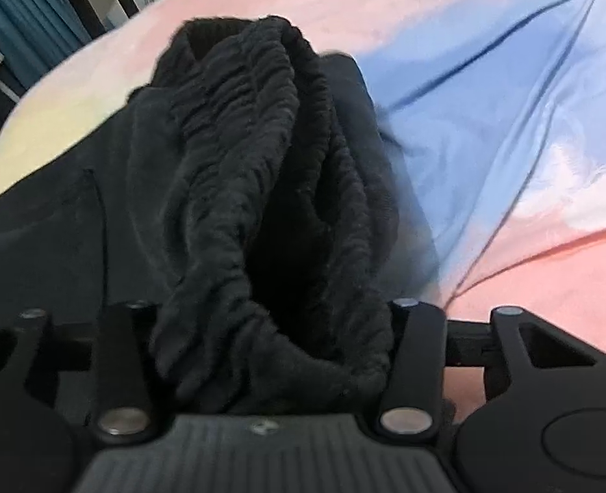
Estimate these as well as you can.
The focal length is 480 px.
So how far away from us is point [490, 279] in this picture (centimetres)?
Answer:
20.1 centimetres
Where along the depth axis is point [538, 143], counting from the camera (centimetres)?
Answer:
22.7 centimetres
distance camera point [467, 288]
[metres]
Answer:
0.204 metres
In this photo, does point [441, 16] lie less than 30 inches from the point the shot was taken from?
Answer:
yes
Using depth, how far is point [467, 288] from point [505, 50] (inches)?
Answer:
6.6 inches
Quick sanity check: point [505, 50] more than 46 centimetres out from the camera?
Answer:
no
